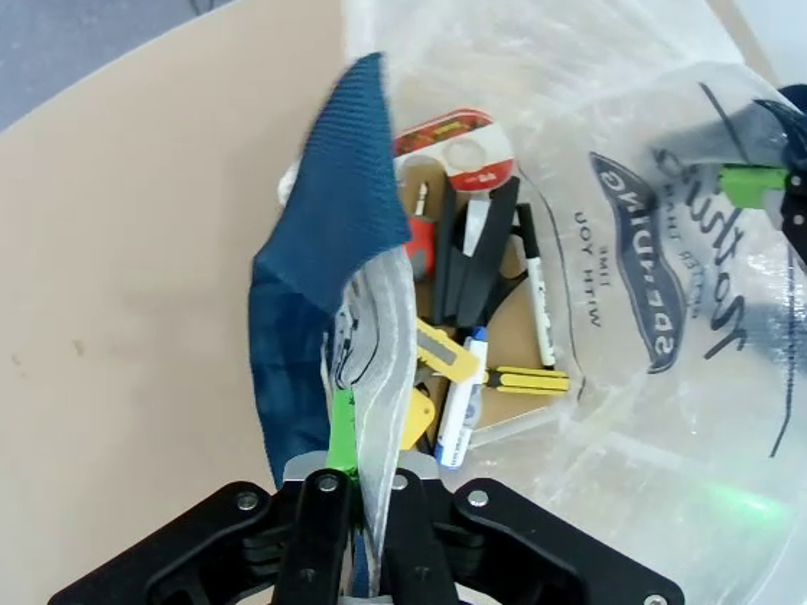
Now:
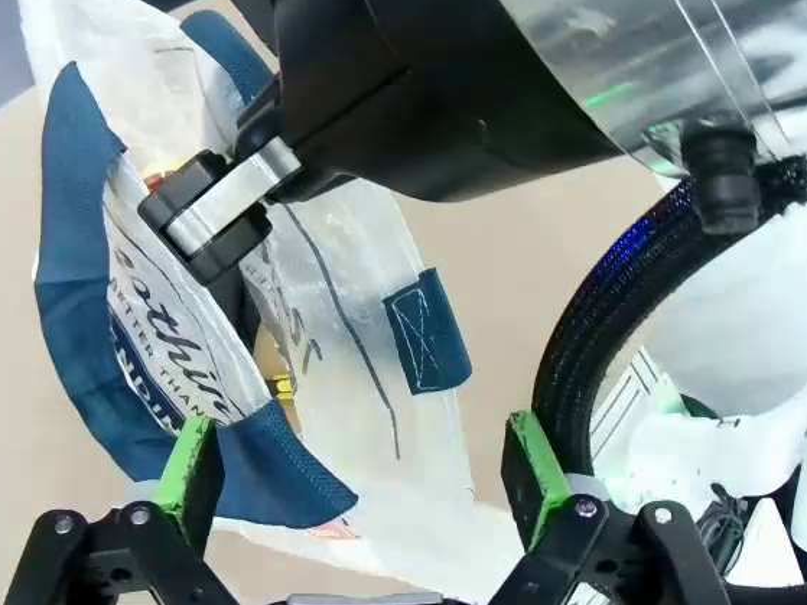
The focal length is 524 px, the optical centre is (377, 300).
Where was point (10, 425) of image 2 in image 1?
[177, 353]
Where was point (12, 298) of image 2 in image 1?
[196, 216]
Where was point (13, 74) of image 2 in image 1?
out of view
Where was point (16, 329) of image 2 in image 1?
[198, 251]
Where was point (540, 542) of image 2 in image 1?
on the gripper
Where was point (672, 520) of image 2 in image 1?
on the gripper
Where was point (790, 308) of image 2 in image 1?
out of view
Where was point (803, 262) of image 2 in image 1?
out of view
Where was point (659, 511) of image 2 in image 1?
on the gripper
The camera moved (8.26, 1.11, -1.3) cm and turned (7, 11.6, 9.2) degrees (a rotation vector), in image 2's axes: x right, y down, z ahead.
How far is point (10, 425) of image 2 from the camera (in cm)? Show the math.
In image 1: (177, 353)
Lens distortion: too large to triangulate
Depth ≈ 32.7 cm
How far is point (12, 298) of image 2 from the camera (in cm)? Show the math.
In image 1: (196, 216)
Lens distortion: too large to triangulate
Depth ≈ 34.4 cm
